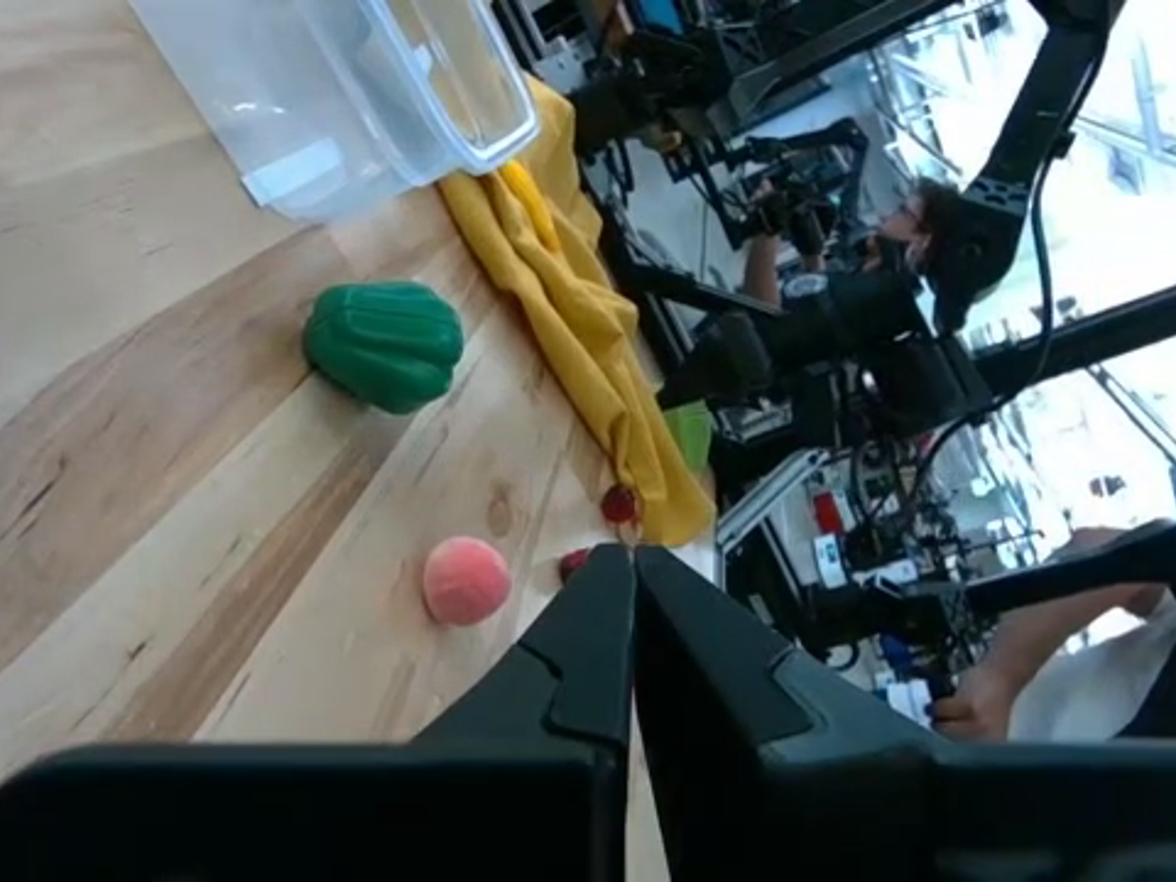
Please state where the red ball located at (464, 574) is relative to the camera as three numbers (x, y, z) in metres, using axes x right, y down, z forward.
(-0.041, 0.048, 0.302)
